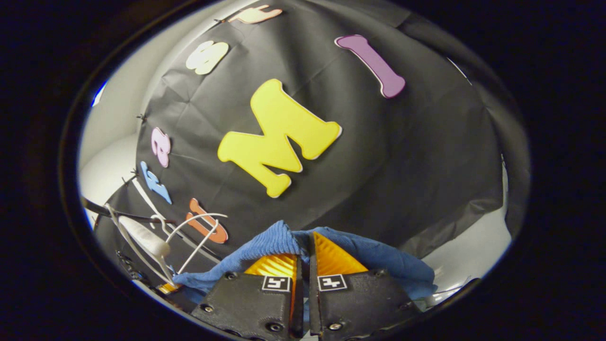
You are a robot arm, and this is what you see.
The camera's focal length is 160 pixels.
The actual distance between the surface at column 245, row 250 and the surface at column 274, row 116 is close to 41.5 cm.
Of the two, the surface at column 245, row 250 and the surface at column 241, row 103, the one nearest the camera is the surface at column 245, row 250.
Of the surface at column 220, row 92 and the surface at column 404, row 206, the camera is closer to the surface at column 220, row 92.
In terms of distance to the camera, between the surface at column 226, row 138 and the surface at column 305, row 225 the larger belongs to the surface at column 305, row 225.
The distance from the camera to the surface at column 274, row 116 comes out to 41.8 cm.
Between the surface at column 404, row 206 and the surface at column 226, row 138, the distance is 76.6 cm.
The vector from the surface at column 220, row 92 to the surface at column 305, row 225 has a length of 65.8 cm.
